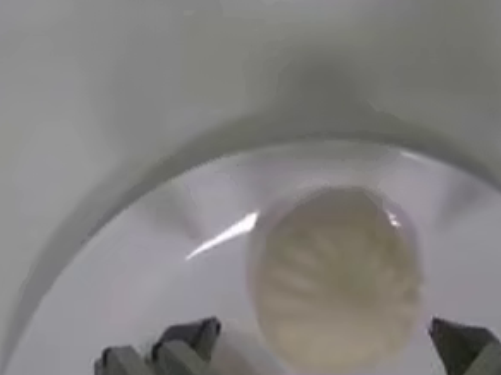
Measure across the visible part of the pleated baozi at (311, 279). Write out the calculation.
True size ≈ 8.4 cm
Endpoints: (247, 279), (421, 279)
Size in the image = 421 - 247 = 174 px
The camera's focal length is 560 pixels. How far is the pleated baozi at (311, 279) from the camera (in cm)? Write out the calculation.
Distance from the camera = focal length * true size / size in the image = 560 * 8.4 / 174 = 27.0 cm
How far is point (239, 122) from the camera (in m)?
0.277
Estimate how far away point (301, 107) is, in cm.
28.0
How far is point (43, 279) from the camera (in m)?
0.265
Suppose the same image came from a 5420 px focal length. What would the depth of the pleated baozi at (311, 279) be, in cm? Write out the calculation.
Distance from the camera = focal length * true size / size in the image = 5420 * 8.4 / 174 = 261.7 cm
